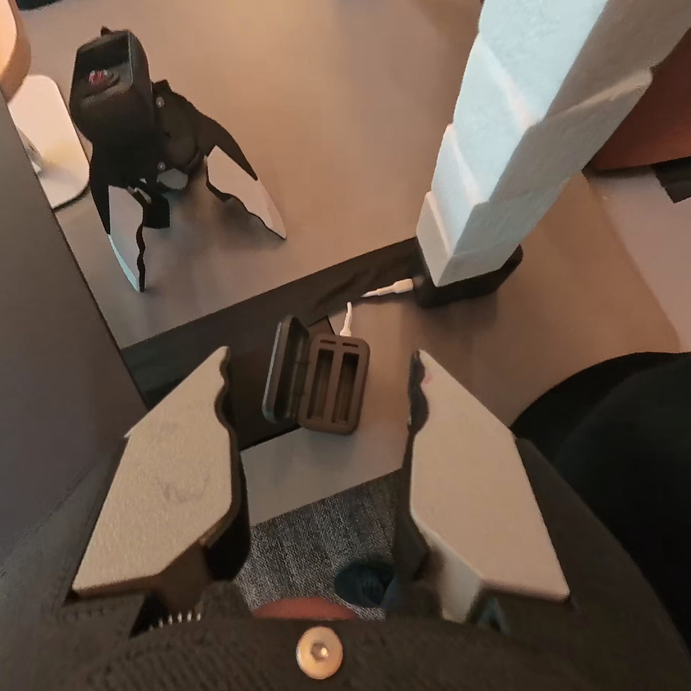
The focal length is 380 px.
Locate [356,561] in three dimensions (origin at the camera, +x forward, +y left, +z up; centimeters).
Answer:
(98.5, -2.7, -59.8)

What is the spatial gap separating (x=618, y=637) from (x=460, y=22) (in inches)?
21.46

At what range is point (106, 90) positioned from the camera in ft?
0.747

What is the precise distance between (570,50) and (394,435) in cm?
25.7

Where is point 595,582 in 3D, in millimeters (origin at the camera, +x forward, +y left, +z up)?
(60, -40, -39)

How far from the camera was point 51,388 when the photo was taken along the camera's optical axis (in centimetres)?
16.0

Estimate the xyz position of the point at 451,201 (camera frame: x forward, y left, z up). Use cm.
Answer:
(23.5, -5.9, 8.0)

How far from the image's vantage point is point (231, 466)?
0.080m

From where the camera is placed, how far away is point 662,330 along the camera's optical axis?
0.347m

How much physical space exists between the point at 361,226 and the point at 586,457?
27.6cm

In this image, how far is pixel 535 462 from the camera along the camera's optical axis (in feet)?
0.276

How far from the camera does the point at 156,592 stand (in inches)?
2.17

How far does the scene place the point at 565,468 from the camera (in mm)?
207

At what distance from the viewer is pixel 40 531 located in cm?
6.2

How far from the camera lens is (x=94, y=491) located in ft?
0.232

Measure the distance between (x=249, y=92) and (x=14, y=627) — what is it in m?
0.490

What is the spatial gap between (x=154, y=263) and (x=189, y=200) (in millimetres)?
74

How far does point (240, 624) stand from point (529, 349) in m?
0.345
